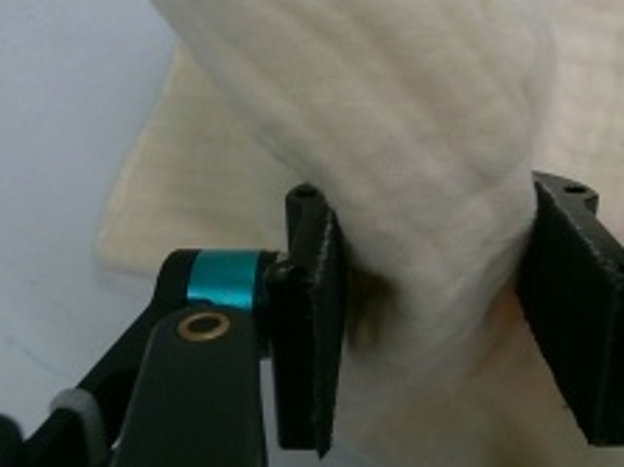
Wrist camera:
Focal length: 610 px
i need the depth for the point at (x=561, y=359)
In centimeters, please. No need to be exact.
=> 8 centimeters
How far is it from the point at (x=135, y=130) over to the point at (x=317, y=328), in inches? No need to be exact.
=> 4 inches
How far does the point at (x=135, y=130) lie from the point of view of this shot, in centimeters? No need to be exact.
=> 16 centimeters
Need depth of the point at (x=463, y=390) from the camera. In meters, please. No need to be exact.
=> 0.10 meters
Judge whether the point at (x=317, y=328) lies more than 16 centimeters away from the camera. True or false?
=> false
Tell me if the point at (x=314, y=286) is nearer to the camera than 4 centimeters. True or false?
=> false
